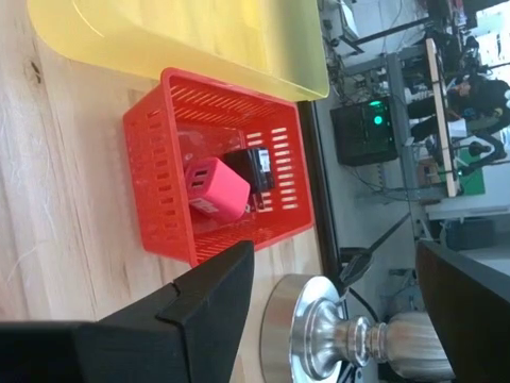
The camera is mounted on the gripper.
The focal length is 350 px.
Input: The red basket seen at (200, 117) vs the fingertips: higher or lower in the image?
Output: Higher
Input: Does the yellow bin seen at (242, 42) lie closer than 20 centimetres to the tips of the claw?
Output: No
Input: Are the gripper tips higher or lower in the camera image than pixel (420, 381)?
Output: Higher
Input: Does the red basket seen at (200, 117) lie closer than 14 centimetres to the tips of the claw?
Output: No
